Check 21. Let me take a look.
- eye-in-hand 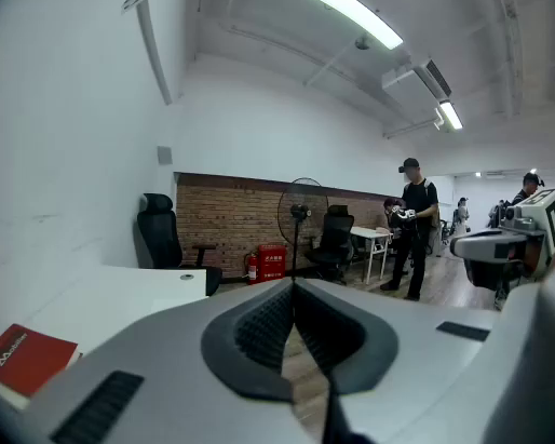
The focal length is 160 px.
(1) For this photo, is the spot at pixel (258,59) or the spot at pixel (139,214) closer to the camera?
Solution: The spot at pixel (139,214)
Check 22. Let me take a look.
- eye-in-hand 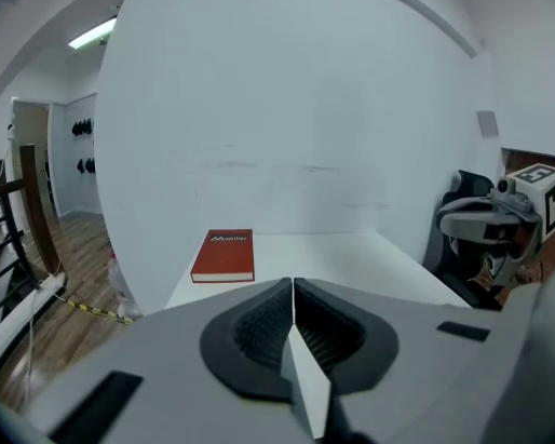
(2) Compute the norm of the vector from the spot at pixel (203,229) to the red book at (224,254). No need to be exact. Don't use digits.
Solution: Twenty-two centimetres
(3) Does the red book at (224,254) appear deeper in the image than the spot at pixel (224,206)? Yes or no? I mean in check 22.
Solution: No
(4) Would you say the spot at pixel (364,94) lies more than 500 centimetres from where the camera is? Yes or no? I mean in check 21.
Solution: No
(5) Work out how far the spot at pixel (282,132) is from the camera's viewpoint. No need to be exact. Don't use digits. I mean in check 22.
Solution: Fifty-two centimetres
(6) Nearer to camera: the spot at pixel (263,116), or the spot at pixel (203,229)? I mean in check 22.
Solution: The spot at pixel (263,116)
